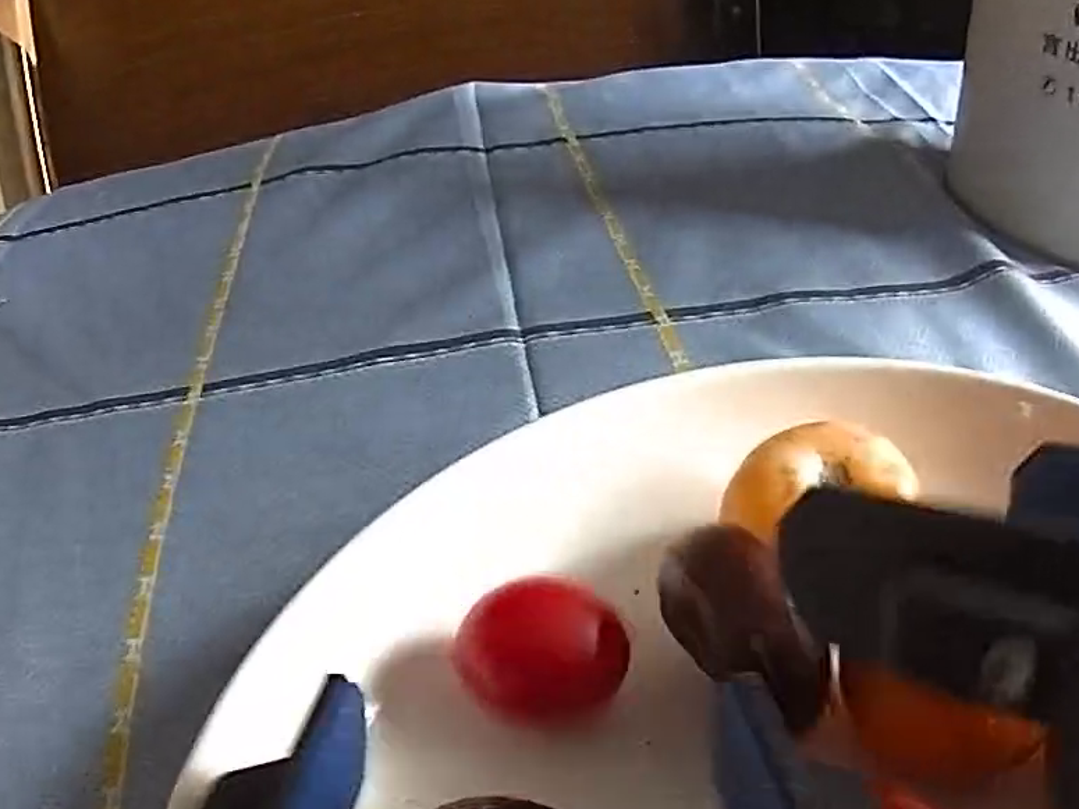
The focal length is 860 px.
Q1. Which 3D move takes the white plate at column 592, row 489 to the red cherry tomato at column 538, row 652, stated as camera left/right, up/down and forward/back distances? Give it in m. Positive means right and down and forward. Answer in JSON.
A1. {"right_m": -0.012, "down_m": 0.028, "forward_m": -0.036}

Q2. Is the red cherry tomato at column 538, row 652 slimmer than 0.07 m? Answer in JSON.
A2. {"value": true}

